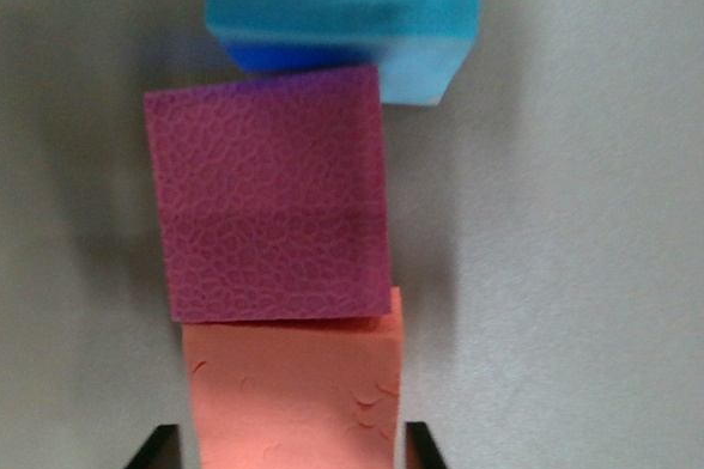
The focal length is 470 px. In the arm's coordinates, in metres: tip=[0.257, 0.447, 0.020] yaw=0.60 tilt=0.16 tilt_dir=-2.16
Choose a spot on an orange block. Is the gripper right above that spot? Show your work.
Orange block: pixel (293, 438)
Going straight down, the gripper lands at: (293, 436)
Error right in the picture ≈ 0.006 m
Error up in the picture ≈ 0.016 m
Picture right, in the arm's axes = (cos(yaw), sin(yaw)) = (cos(0.60), sin(0.60)) = (0.825, 0.565)
Picture up, in the arm's axes = (-sin(yaw), cos(yaw)) = (-0.565, 0.825)
Move = error right × picture right + error up × picture up = 0.006 × (0.825, 0.565) + 0.016 × (-0.565, 0.825) = (-0.004, 0.017) m
Target = tip + move = (0.257, 0.447) + (-0.004, 0.017) = (0.253, 0.464) m
Distance to move = √((-0.004)² + 0.017²) = 0.017 m
Lined up (within 0.02 m)? 0.017 < 0.02, so yes
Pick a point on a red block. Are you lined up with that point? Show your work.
Red block: pixel (265, 198)
Going straight down, the gripper lands at: (293, 436)
Error right in the picture ≈ 0.000 m
Error up in the picture ≈ 0.085 m
Picture right, in the arm's axes = (cos(yaw), sin(yaw)) = (cos(0.60), sin(0.60)) = (0.825, 0.565)
Picture up, in the arm's axes = (-sin(yaw), cos(yaw)) = (-0.565, 0.825)
Move = error right × picture right + error up × picture up = 0.000 × (0.825, 0.565) + 0.085 × (-0.565, 0.825) = (-0.048, 0.070) m
Target = tip + move = (0.257, 0.447) + (-0.048, 0.070) = (0.209, 0.517) m
Distance to move = √((-0.048)² + 0.070²) = 0.085 m
Lined up (within 0.02 m)? 0.085 ≥ 0.02, so no
